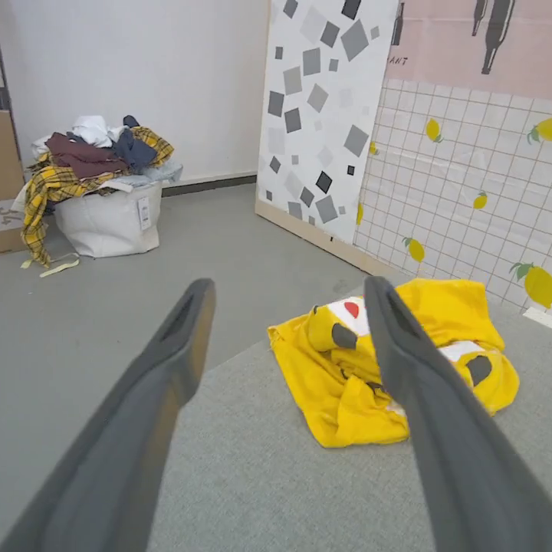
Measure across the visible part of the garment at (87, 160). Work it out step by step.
Actual size ≈ 21.5 cm
Opposite edges: (49, 149), (122, 172)
Size in pixels = √((122 − 49)² + (172 − 149)²) = 77 px
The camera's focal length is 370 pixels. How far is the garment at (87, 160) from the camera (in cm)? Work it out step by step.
Distance from the camera = focal length × actual size ÷ size in pixels = 370 × 21.5 ÷ 77 = 103.3 cm
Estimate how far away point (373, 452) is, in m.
0.300
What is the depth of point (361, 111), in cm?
114.6
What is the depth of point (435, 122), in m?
0.996
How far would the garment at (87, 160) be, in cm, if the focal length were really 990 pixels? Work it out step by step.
Distance from the camera = focal length × actual size ÷ size in pixels = 990 × 21.5 ÷ 77 = 276.4 cm
